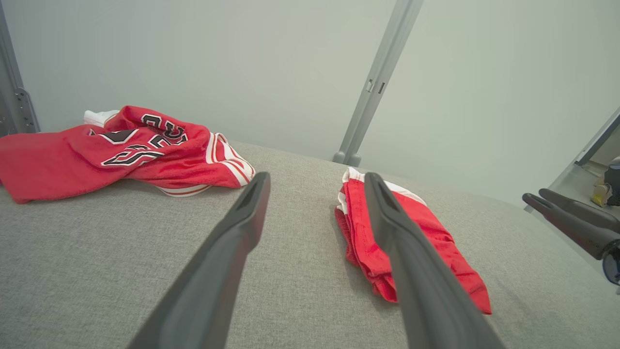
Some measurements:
The spot at pixel (47, 193) sits 22.5 cm from the camera.
The estimated distance from the spot at pixel (123, 19) to the spot at pixel (456, 305) is 75.6 cm.
The depth of the spot at pixel (517, 242) is 41.9 cm.
The photo places the spot at pixel (123, 19) at a depth of 52.0 cm.
